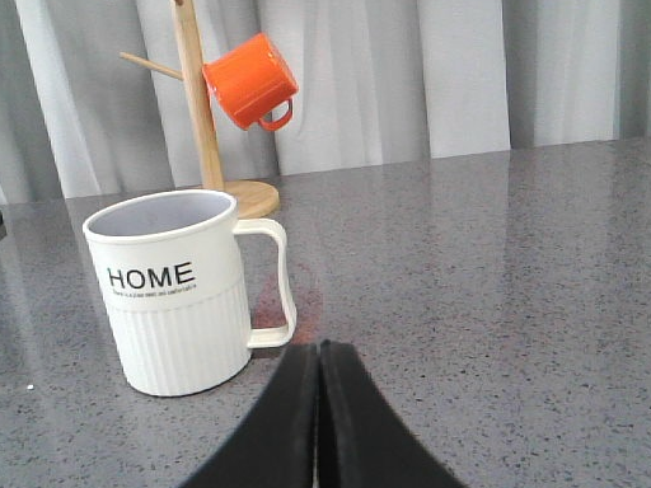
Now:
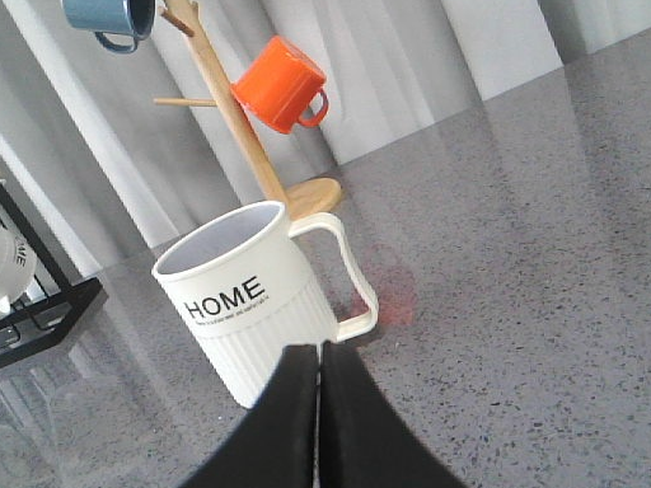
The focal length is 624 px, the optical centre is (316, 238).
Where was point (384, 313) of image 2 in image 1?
[297, 332]
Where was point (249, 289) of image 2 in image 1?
[180, 273]
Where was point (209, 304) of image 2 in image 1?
[134, 276]
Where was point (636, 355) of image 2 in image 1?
[523, 435]
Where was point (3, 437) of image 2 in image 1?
out of view
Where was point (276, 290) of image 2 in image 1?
[205, 281]
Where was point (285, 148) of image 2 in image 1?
[235, 141]
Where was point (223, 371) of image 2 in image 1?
[124, 347]
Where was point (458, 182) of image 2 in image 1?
[393, 227]
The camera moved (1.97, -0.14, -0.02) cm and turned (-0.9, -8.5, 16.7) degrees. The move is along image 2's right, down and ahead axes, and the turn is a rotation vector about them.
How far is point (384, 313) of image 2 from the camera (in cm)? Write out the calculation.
Match in image 1: (297, 332)
Lens distortion: small
Without the rotation = (297, 332) rotated by (0.9, 8.5, -16.7) degrees = (415, 311)
Parallax in x = 415 - 384 = 31 px
Pixels from centre = 415 - 316 = 99 px
Depth = (focal length * move right - pixels from centre * move ahead) / parallax = (624 * 1.97 - 99 * (-0.02)) / 31 = (1229.28 - (-1.98)) / 31 = 1231.26 / 31 = 39.7 cm
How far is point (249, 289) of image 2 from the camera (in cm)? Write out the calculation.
Match in image 1: (180, 273)
Lens distortion: small
Without the rotation = (180, 273) rotated by (0.9, 8.5, -16.7) degrees = (287, 286)
Parallax in x = 287 - 249 = 38 px
Pixels from centre = 287 - 316 = -29 px
Depth = (focal length * move right - pixels from centre * move ahead) / parallax = (624 * 1.97 - (-29) * (-0.02)) / 38 = (1229.28 - 0.58) / 38 = 1228.7 / 38 = 32.3 cm
